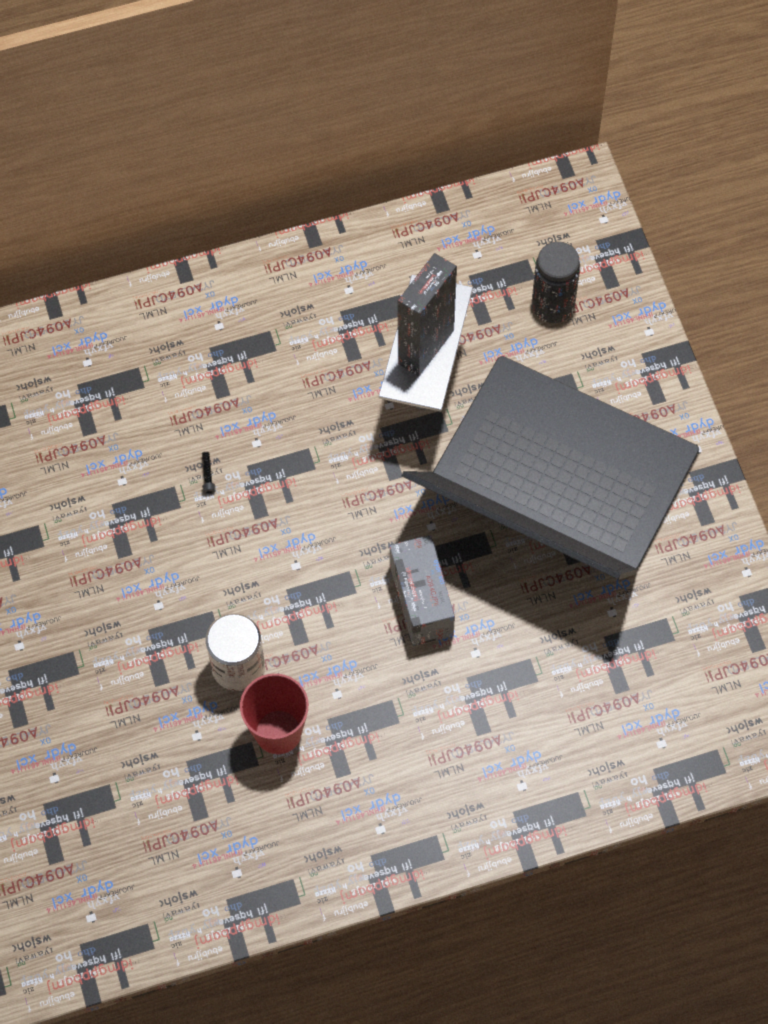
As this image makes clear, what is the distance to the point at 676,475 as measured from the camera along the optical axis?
10.738 ft

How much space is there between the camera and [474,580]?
3.224 m

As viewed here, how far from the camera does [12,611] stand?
3.211 meters

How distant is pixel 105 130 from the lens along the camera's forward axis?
3172 mm

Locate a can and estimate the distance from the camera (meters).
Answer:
(235,651), 3.068 meters

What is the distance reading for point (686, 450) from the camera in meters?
3.289

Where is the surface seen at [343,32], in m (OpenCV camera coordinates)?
(-0.055, -0.650, 3.136)

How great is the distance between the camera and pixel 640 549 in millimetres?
3228

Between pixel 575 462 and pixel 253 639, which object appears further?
pixel 575 462

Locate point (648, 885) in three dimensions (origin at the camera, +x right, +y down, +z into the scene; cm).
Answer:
(42.9, 60.6, 375.6)

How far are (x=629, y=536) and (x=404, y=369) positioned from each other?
1.291 ft

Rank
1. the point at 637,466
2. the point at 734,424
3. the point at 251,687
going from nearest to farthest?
1. the point at 251,687
2. the point at 637,466
3. the point at 734,424

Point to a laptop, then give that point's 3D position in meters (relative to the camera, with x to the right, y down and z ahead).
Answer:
[562,468], at (0.253, -0.062, 3.279)

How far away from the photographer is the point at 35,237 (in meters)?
3.358

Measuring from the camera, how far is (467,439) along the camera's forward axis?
3298mm

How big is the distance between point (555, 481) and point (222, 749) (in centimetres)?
60.4

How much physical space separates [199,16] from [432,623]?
85.9 centimetres

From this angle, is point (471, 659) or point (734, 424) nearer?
point (471, 659)

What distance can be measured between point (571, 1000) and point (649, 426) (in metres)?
0.979
